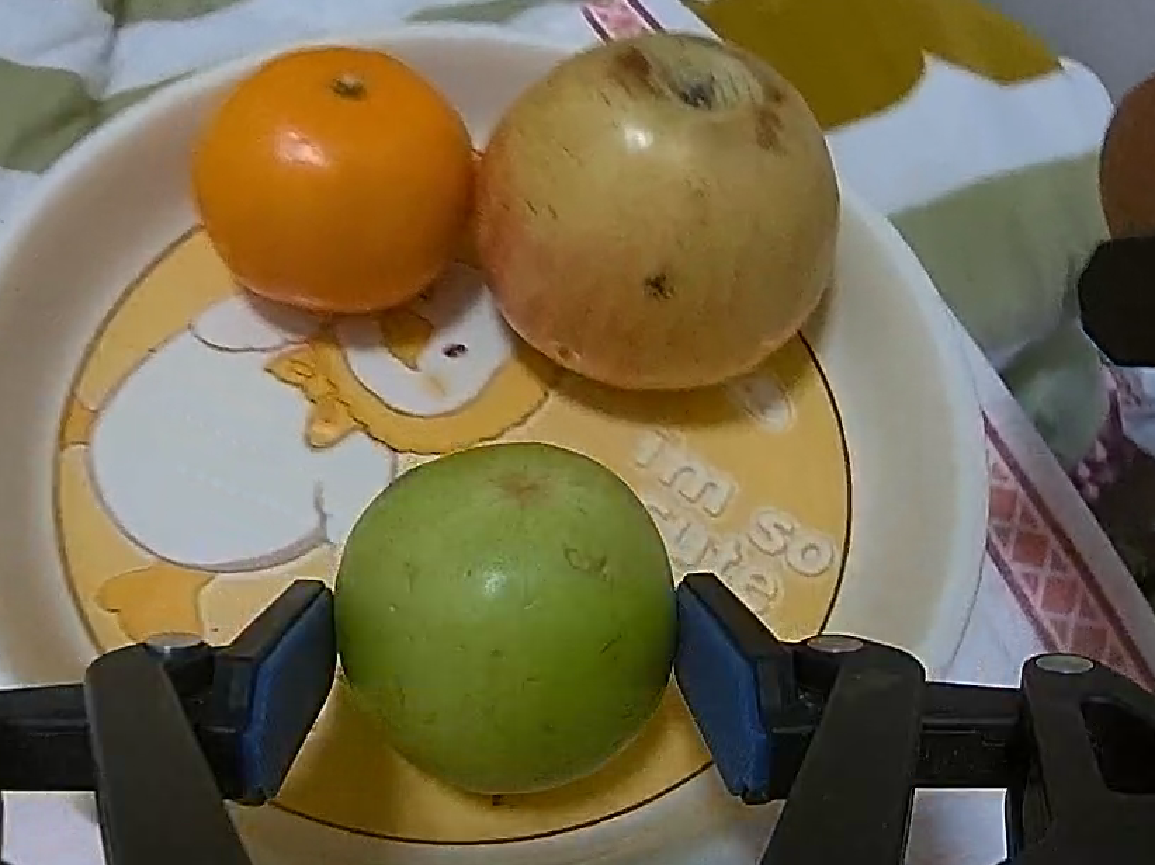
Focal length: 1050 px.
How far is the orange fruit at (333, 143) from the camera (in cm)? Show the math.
Actual span: about 5.5 cm
Edge pixels: (333, 47), (333, 312)
Apparent span = 312 - 47 = 265 px
Distance from the camera = focal length * actual span / apparent span = 1050 * 5.5 / 265 = 21.8 cm
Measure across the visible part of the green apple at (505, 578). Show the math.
Actual span: about 5.0 cm
Edge pixels: (505, 444), (505, 792)
Apparent span = 792 - 444 = 348 px
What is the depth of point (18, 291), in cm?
19.8
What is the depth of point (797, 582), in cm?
19.7
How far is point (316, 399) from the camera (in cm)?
21.5
